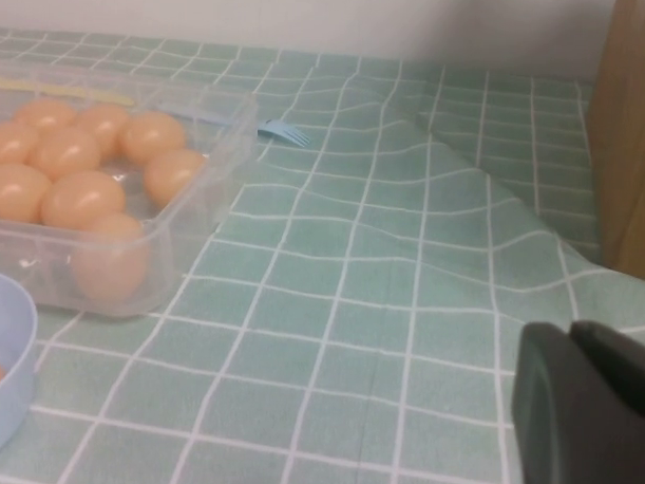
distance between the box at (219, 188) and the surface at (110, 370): 14 centimetres
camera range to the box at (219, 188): 42 centimetres
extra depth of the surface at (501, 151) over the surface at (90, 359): 21 centimetres
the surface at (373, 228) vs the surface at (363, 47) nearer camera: the surface at (373, 228)
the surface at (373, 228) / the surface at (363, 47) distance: 34 centimetres
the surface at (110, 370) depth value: 33 centimetres
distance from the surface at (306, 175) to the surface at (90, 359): 22 centimetres
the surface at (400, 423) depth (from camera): 30 centimetres
